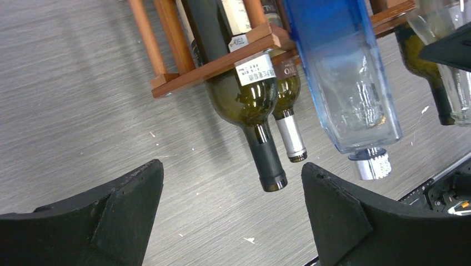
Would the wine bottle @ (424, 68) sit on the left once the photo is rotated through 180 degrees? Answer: yes
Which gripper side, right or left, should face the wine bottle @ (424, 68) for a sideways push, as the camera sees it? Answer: right
